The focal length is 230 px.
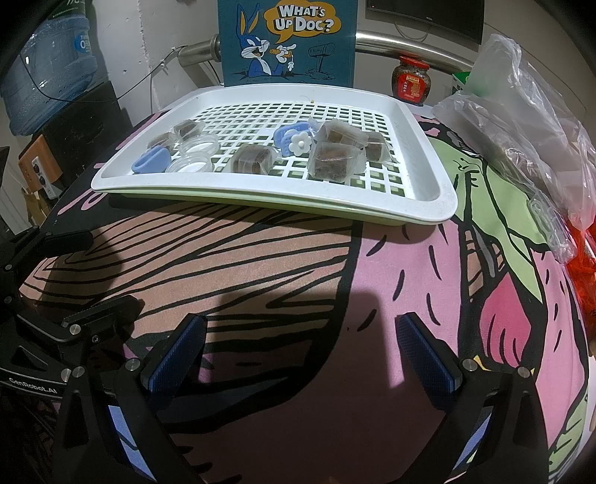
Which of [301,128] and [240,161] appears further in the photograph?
[301,128]

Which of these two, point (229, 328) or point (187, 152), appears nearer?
point (229, 328)

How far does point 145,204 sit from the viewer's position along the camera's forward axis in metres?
0.17

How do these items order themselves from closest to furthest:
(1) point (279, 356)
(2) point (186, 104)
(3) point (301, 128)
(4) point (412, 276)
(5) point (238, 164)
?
(1) point (279, 356), (4) point (412, 276), (5) point (238, 164), (3) point (301, 128), (2) point (186, 104)

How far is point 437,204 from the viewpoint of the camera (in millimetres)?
116

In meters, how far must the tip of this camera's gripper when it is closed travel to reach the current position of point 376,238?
0.07

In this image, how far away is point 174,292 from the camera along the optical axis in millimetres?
123

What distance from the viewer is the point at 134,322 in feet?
0.36

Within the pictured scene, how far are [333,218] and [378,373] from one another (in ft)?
0.34

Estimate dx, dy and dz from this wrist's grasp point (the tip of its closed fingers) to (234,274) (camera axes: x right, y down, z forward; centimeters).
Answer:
(-3.9, -2.2, 0.1)

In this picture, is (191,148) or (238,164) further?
(191,148)

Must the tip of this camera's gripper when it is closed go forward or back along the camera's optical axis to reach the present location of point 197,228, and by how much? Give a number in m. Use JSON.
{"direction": "forward", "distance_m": 0.024}

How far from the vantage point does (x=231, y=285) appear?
0.414 feet

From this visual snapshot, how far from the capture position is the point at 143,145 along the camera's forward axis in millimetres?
203

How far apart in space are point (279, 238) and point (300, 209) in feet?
0.08

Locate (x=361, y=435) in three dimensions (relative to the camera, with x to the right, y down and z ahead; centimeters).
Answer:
(2.8, 8.5, 7.7)

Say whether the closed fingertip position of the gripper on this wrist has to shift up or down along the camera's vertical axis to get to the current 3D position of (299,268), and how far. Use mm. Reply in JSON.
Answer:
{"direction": "up", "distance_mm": 26}

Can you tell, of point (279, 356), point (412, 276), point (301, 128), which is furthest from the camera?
point (301, 128)

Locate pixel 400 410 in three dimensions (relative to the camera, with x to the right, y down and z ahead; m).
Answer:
(0.049, 0.077, 0.083)

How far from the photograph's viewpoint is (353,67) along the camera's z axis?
308 mm

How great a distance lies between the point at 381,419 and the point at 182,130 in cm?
29.4

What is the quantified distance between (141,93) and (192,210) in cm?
48.7

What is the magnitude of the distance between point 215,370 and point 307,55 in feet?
1.54

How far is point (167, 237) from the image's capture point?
14.9cm

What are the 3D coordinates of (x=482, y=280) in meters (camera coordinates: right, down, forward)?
(0.128, 0.021, 0.121)

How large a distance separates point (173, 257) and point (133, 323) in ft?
0.17

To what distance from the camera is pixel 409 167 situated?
0.18 m
